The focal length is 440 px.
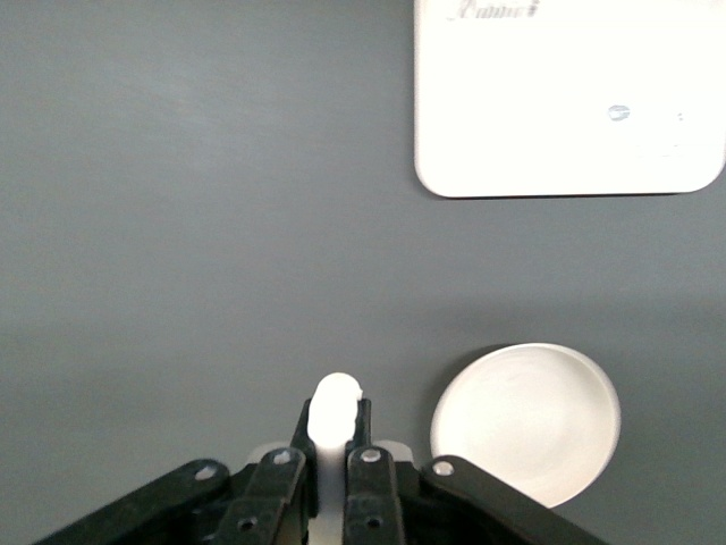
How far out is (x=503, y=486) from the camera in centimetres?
10.5

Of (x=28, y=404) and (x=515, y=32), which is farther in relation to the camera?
(x=28, y=404)

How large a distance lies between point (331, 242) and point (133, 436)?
307 millimetres

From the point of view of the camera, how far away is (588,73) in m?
0.42

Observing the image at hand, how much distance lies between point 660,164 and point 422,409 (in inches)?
13.86

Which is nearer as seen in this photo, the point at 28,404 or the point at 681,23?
the point at 681,23

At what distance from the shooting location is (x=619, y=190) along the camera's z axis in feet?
1.45

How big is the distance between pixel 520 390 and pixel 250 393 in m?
0.29

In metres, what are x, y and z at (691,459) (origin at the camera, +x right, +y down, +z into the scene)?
(0.373, 0.209, 0.501)

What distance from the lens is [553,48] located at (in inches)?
16.44

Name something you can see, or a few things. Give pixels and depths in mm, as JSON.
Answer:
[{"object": "plate", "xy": [528, 421], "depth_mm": 483}, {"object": "bun", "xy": [334, 412], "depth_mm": 142}, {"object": "tray", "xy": [567, 98], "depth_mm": 426}]

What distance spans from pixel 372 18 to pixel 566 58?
0.19 m

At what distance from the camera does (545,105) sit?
42.6cm

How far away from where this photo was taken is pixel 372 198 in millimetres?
442

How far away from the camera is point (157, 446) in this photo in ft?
1.58

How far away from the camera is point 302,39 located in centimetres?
41.4

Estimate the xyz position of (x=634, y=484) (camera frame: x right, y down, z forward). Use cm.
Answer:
(31.1, 24.0, 50.5)

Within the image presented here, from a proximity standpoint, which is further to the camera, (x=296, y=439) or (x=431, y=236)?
(x=431, y=236)
